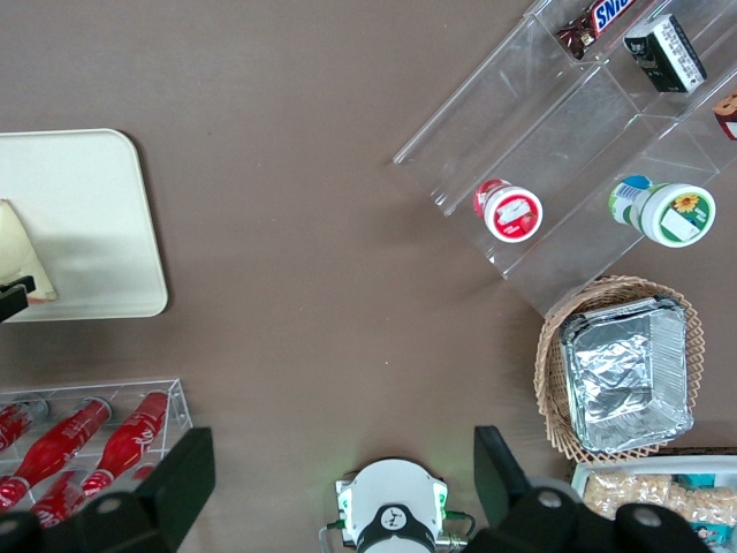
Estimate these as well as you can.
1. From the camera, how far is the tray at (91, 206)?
60.2 centimetres.
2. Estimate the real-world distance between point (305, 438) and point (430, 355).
24.4 centimetres.
